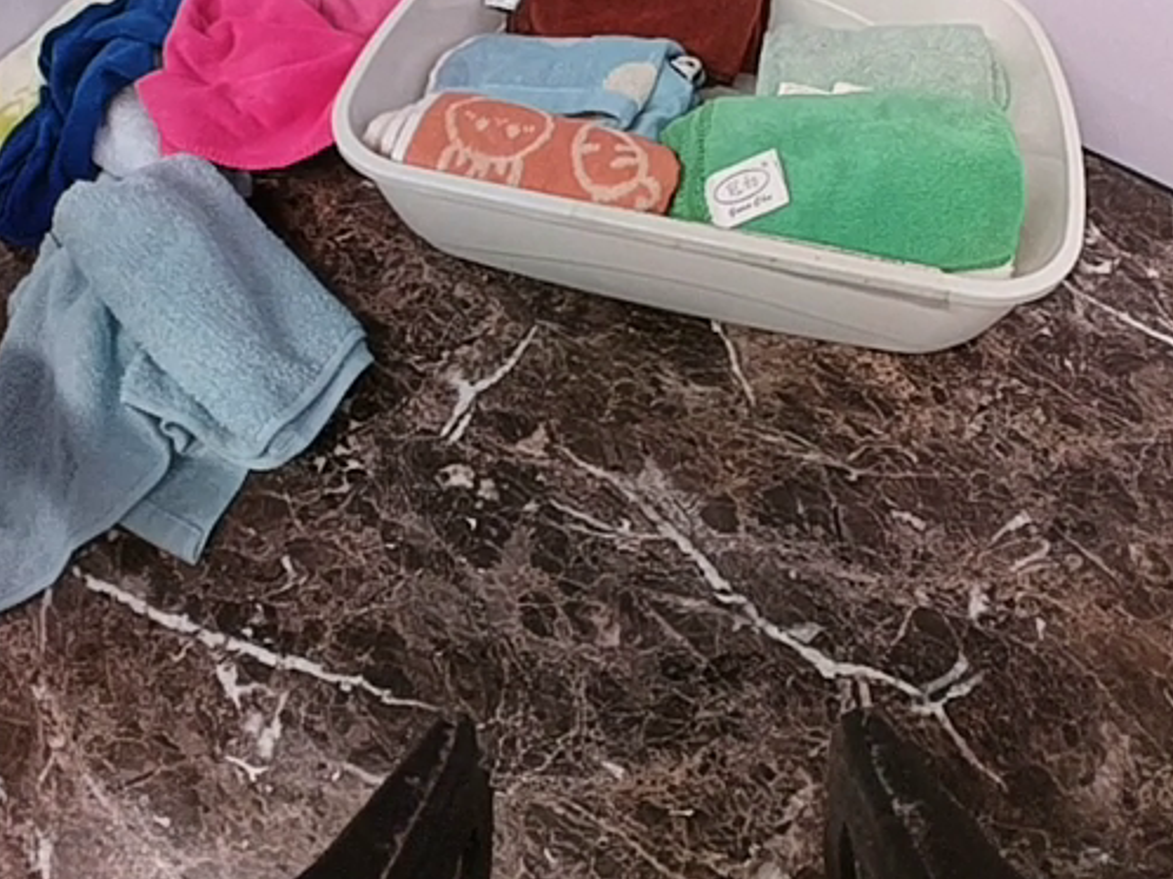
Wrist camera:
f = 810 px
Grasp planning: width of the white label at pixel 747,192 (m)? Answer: about 0.024 m
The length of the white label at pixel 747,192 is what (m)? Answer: about 0.034 m
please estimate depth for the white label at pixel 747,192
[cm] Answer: about 33.9 cm
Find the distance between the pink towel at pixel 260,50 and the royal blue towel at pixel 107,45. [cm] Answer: about 12.2 cm
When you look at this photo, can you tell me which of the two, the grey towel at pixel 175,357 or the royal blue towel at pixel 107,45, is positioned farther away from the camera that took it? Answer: the royal blue towel
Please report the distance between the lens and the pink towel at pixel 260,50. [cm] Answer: about 39.4 cm
